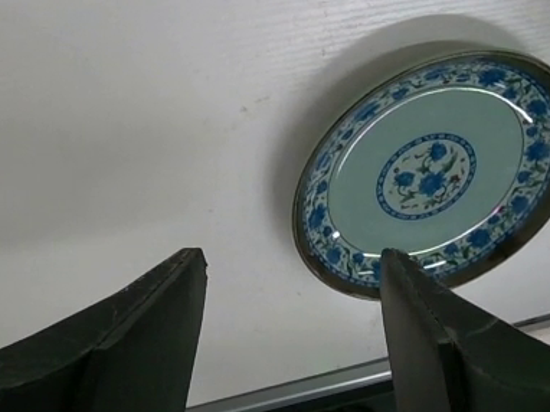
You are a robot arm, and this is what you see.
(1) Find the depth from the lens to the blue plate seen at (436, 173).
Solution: 28.0 cm
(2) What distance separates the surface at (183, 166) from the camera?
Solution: 25.0 cm
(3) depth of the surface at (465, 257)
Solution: 31.7 cm
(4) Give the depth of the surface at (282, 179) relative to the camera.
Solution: 26.5 cm
